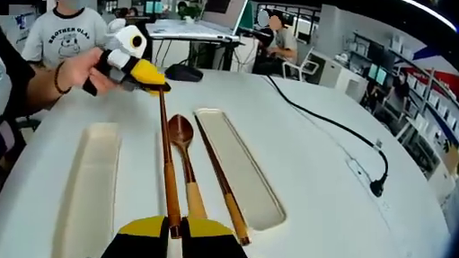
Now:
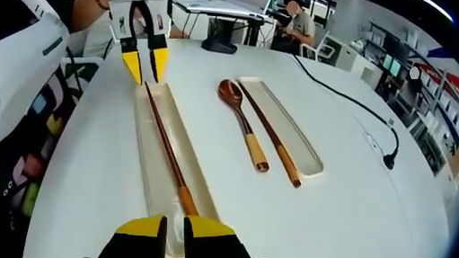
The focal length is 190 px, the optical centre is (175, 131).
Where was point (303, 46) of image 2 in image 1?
[285, 64]
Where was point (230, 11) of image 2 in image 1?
[196, 34]
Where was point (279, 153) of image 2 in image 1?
[228, 203]
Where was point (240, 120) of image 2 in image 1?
[184, 165]
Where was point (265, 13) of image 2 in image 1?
[235, 33]
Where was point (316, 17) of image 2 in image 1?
[300, 34]
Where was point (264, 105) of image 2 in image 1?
[220, 142]
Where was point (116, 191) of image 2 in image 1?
[45, 238]
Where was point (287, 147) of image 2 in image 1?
[238, 196]
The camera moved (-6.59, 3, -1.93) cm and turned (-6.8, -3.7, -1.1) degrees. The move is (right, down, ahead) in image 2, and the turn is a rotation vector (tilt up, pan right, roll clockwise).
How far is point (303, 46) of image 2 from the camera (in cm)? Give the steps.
Match in image 1: (285, 64)
Lens distortion: too large to triangulate
Estimated depth ~ 170.3 cm
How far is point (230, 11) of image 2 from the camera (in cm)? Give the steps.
Match in image 1: (196, 34)
Lens distortion: too large to triangulate
Estimated depth ~ 46.4 cm
